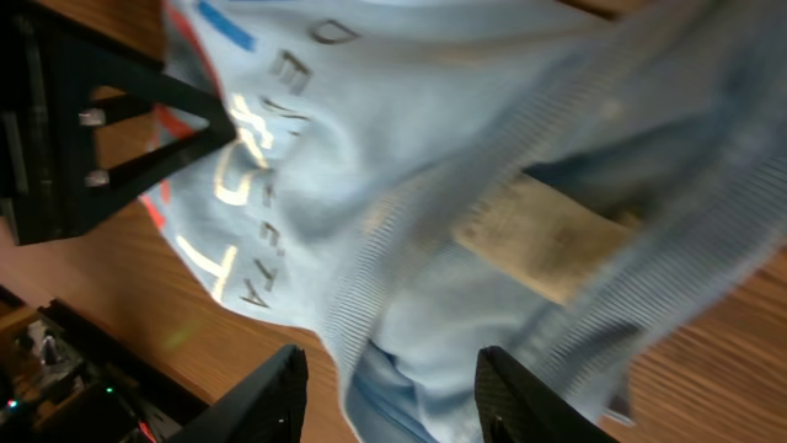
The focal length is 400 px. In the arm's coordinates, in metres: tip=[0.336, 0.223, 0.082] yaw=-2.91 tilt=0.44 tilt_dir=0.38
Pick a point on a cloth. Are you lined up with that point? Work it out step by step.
Cloth: at (402, 100)
Going straight down, the gripper lands at: (446, 272)
Error right in the picture ≈ -0.020 m
Error up in the picture ≈ 0.050 m
Picture right, in the arm's axes = (cos(yaw), sin(yaw)) = (cos(-2.91), sin(-2.91)) = (-0.973, -0.230)
Picture up, in the arm's axes = (-sin(yaw), cos(yaw)) = (0.230, -0.973)
Move = error right × picture right + error up × picture up = -0.020 × (-0.973, -0.230) + 0.050 × (0.230, -0.973) = (0.031, -0.044) m
Goal = tip + move = (0.336, 0.223) + (0.031, -0.044) = (0.367, 0.179) m
Distance to move = √(0.031² + (-0.044)²) = 0.054 m
Lined up (within 0.02 m)? 0.054 ≥ 0.02, so no
